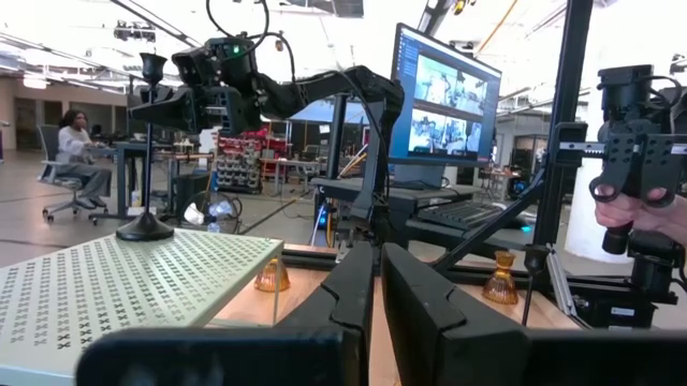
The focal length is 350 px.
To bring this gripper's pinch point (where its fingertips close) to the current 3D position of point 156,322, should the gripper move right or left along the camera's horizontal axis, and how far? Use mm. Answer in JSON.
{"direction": "left", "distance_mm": 155}

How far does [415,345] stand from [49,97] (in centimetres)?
630.3

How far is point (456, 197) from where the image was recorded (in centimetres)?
109.7

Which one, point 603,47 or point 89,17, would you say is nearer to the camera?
point 603,47

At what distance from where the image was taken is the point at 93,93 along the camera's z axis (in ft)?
15.734

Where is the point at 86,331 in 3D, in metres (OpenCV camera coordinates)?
(-0.183, 0.096, 0.242)

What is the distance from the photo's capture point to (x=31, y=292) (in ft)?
0.962

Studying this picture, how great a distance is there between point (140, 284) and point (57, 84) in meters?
5.968

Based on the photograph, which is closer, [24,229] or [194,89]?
[194,89]

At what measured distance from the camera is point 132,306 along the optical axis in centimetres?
28.2

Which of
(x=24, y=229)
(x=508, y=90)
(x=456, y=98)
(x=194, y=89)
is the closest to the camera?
(x=194, y=89)

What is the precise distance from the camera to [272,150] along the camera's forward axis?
183.32 inches

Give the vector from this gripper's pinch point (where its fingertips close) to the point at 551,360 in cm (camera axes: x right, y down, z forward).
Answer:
(1.1, -0.2, -7.4)

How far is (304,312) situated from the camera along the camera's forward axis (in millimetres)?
63

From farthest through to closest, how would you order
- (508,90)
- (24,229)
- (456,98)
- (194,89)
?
(508,90)
(24,229)
(456,98)
(194,89)

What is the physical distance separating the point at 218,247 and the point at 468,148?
0.911 metres

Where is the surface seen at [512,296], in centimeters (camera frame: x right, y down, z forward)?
(30.6, 18.5, 63.7)

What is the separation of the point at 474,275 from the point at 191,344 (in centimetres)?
74.0

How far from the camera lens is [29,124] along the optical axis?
468.7 cm

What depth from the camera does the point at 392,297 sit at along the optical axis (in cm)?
9.2

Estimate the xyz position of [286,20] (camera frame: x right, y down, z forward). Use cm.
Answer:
(-75.7, -219.6, 432.6)

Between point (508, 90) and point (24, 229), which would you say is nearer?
point (24, 229)

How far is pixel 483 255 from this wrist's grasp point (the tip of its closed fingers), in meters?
0.737

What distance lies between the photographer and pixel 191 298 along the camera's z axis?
305 millimetres

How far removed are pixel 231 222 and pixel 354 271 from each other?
11.223 ft

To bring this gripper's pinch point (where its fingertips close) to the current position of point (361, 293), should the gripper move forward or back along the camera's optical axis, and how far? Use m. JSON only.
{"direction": "back", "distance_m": 0.037}

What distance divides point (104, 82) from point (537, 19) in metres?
5.577
